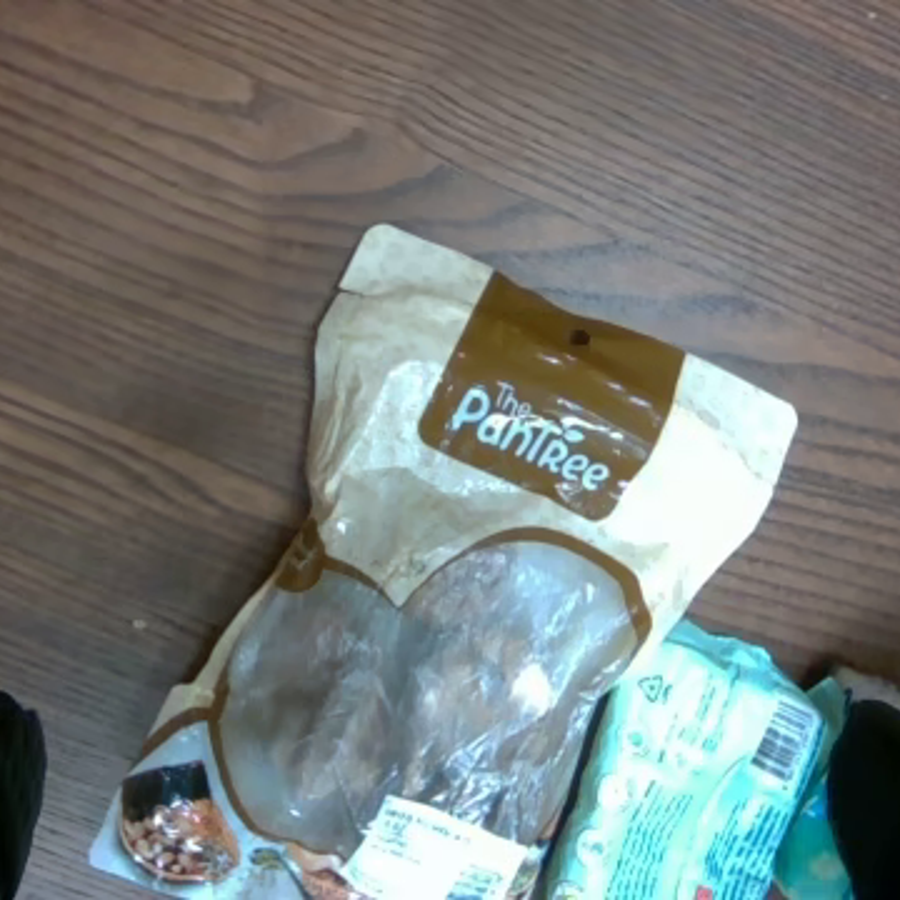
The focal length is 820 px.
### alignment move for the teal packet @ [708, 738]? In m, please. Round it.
0.10 metres to the right / 0.13 metres down

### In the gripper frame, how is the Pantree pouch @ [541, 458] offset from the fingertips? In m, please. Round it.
0.04 metres to the right / 0.04 metres down / 0.15 metres forward

